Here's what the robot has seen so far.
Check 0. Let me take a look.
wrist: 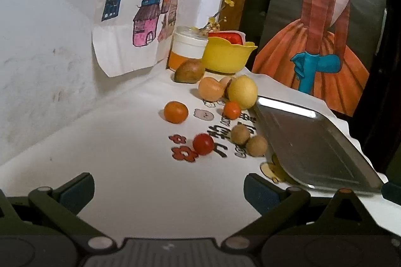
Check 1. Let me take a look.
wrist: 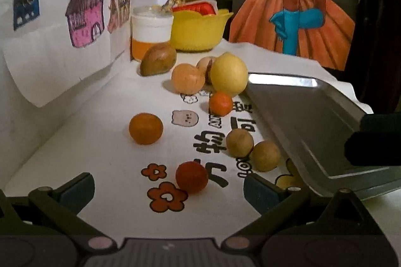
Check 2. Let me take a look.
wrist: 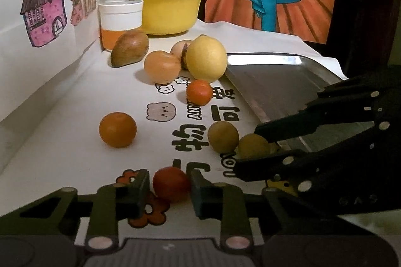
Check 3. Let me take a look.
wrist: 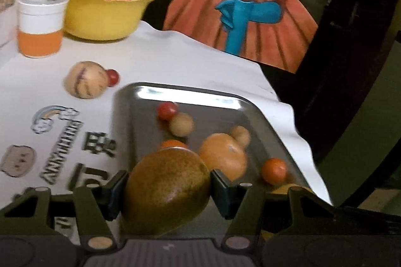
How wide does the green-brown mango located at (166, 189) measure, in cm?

4.7 cm or so.

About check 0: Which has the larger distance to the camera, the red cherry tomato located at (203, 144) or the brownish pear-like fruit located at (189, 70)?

Looks like the brownish pear-like fruit.

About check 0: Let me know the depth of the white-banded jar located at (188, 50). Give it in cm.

Approximately 52.9 cm.

